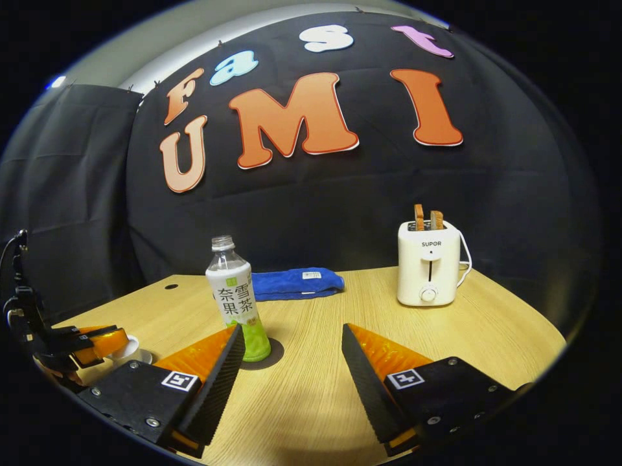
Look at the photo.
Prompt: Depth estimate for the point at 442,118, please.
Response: 0.373 m

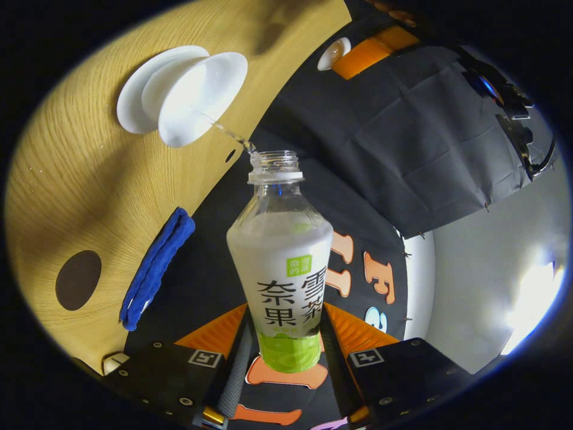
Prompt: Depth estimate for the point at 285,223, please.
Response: 0.084 m

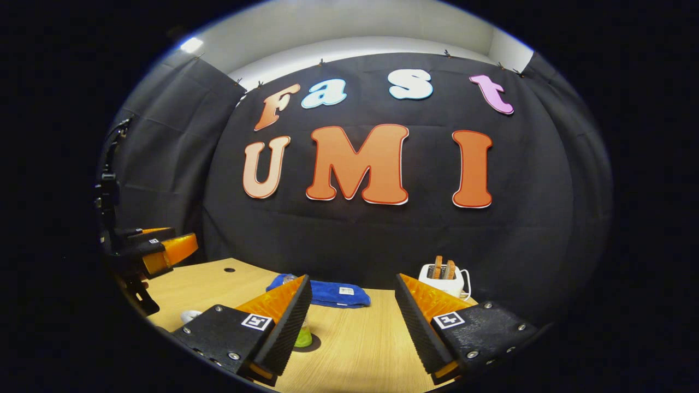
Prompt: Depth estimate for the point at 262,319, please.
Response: 0.062 m

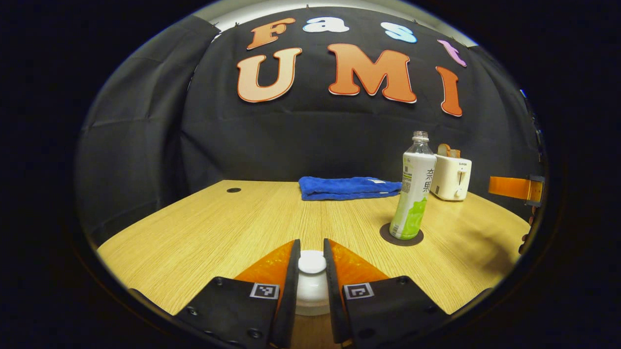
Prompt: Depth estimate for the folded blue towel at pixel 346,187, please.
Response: 0.534 m

